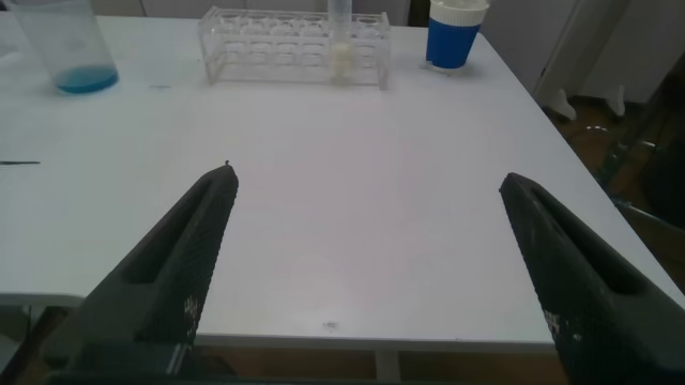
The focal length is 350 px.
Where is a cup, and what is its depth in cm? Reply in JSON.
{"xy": [457, 15], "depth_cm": 44.8}
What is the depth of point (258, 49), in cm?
47.0
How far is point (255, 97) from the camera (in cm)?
44.1
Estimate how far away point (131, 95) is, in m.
0.436
